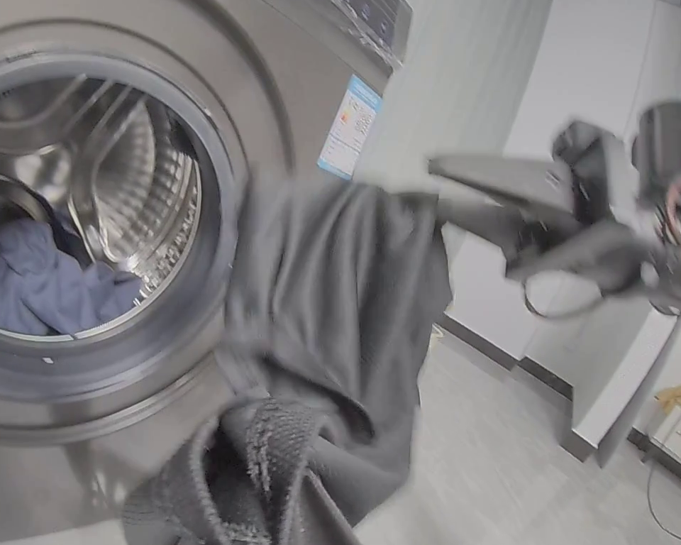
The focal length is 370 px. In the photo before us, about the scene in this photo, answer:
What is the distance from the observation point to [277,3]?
0.902 ft

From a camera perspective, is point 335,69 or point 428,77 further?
point 428,77

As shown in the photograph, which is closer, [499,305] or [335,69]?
[335,69]

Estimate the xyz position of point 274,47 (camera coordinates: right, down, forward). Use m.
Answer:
(-0.053, -0.204, 0.297)

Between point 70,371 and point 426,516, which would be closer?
point 70,371

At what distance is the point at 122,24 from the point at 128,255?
1.494 feet

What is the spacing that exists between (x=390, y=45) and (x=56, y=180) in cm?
48.9

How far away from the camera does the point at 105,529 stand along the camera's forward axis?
415mm

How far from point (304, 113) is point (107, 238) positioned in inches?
16.06

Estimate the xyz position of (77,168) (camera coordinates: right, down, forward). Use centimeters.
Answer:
(-37.8, -15.6, 43.6)

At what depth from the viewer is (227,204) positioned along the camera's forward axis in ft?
1.123

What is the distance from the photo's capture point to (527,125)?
7.599 ft

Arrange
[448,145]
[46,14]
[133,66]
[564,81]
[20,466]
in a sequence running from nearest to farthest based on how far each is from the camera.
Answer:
[46,14] < [133,66] < [20,466] < [448,145] < [564,81]

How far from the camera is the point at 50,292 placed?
1.161ft

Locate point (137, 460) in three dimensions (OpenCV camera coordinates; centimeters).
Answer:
(-25.9, 25.5, 40.3)

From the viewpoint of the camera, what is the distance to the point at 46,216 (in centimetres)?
42.5

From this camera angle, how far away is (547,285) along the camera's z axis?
2.282 meters

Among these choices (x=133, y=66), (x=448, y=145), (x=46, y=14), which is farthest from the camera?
(x=448, y=145)

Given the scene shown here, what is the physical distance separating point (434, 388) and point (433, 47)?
4.622 ft

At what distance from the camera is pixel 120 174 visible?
509 millimetres

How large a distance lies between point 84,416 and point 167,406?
0.344 feet

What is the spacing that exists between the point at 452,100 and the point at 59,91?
1.647 m

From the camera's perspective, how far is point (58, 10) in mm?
167
